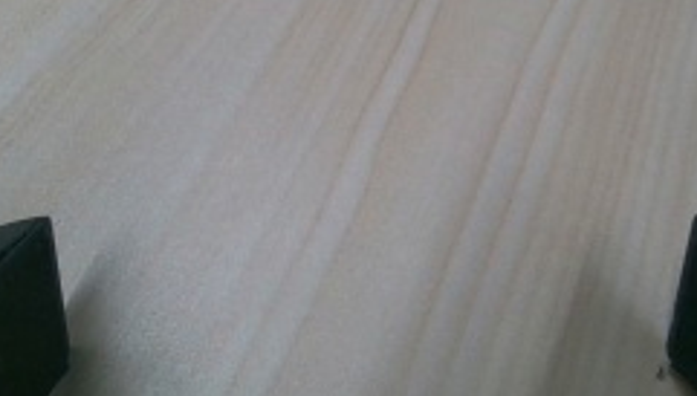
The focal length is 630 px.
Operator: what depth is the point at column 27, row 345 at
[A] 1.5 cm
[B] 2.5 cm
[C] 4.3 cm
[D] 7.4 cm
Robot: D
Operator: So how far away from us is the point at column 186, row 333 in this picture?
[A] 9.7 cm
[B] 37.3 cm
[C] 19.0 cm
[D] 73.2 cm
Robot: A
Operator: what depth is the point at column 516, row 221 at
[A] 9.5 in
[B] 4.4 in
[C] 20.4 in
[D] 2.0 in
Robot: B
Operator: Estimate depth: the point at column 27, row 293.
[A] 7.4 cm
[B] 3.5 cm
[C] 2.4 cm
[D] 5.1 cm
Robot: A
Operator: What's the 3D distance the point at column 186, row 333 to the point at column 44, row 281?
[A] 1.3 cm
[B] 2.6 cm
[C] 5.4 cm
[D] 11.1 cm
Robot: B
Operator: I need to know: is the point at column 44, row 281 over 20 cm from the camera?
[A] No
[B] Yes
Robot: A
